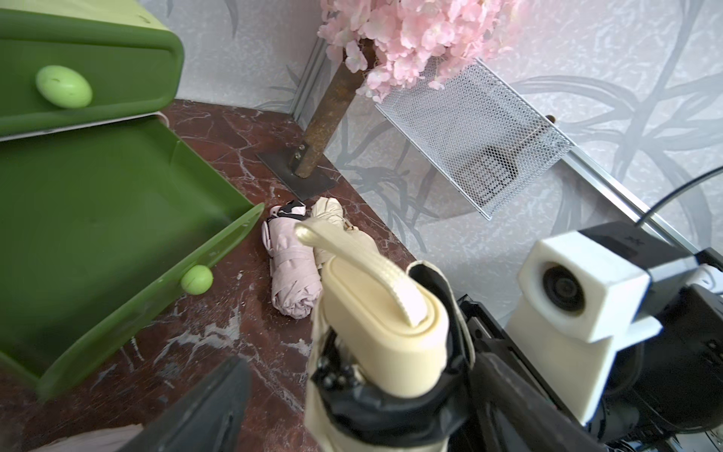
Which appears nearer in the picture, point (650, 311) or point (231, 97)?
point (650, 311)

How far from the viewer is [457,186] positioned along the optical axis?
52.4cm

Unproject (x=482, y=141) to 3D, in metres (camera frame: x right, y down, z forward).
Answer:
(0.249, -0.159, 0.515)

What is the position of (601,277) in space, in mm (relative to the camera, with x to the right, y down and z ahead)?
(86, 18, 90)

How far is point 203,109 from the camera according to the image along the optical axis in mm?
548

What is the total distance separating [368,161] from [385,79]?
0.342m

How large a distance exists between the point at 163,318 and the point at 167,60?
242 mm

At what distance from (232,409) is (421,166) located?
0.653 meters

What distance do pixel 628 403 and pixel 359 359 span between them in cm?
19.3

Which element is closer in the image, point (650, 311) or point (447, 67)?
point (650, 311)

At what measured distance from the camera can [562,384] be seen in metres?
0.126

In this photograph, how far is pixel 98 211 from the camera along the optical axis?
237mm

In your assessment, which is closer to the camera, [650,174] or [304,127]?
[650,174]

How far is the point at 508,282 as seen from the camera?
623 millimetres

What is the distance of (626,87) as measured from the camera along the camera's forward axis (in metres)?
0.448

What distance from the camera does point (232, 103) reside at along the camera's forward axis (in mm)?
662

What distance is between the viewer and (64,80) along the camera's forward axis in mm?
162

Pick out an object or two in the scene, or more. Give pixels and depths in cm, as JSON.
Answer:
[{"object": "pink umbrella", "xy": [292, 270], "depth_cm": 35.0}, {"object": "cream umbrella", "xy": [381, 313], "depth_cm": 7.7}, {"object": "open drawer", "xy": [97, 219], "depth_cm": 23.4}]
